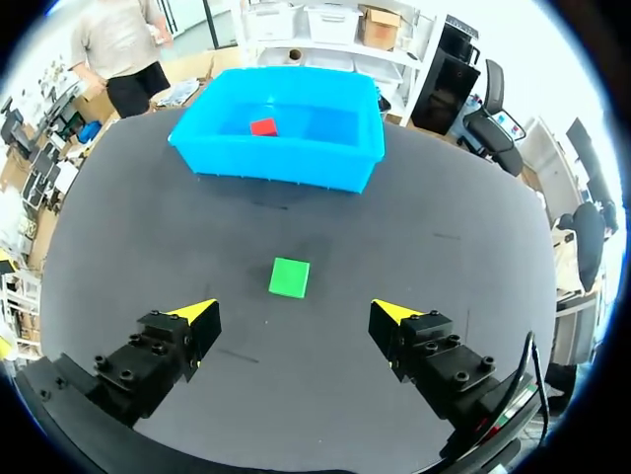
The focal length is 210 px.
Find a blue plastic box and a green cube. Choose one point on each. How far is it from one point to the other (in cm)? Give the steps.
Blue plastic box: at (327, 145), depth ≈ 16.7 cm
Green cube: at (290, 274), depth ≈ 16.8 cm
Offset in the image plane ≈ 11.2 cm
Depth offset = 16.8 − 16.7 = 0.1 cm
Total distance = √(offset in the image plane² + depth offset²) = √(11.2² + 0.1²) = 11.2 cm
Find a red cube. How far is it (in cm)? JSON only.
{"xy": [263, 127], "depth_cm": 22.6}
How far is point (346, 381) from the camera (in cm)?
15.5
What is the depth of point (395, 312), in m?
0.087
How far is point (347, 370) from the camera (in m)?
0.160
